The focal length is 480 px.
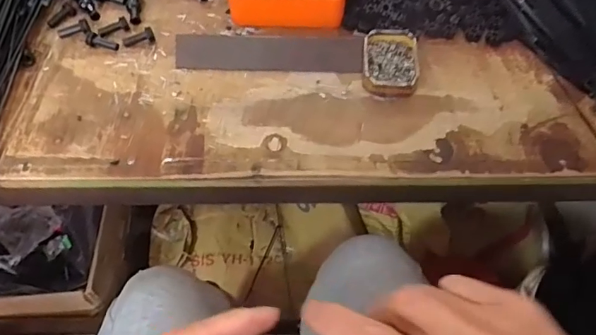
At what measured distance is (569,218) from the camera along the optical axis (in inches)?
36.45

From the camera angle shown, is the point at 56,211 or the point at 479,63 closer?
the point at 479,63

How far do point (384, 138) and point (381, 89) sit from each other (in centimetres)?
5.8

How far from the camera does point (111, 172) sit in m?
0.47

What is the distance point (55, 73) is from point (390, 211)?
695mm

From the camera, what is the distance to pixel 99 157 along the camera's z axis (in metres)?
0.48

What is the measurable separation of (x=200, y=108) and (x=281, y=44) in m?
0.12

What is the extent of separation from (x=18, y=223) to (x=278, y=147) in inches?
31.75

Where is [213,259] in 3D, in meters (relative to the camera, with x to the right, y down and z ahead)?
(-0.204, 0.223, 1.152)

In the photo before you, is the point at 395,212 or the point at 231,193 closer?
the point at 231,193

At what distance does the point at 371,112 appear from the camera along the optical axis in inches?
20.20

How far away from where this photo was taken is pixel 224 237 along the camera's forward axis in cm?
121.4

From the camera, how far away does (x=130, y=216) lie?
114.0 cm

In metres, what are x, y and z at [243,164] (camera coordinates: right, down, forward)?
(-0.055, -0.003, 0.478)

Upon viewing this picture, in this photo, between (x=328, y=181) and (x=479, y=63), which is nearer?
(x=328, y=181)

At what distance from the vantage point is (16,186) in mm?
471

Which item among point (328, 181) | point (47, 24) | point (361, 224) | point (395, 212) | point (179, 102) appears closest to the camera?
point (328, 181)

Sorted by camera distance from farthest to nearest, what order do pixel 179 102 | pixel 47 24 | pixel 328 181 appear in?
pixel 47 24
pixel 179 102
pixel 328 181

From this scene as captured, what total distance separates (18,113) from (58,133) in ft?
0.19

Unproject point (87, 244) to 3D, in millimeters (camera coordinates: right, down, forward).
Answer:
(-443, 163, 1002)

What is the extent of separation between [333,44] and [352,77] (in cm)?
4.3

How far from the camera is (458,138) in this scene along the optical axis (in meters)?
0.49

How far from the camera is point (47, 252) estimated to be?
0.99 m
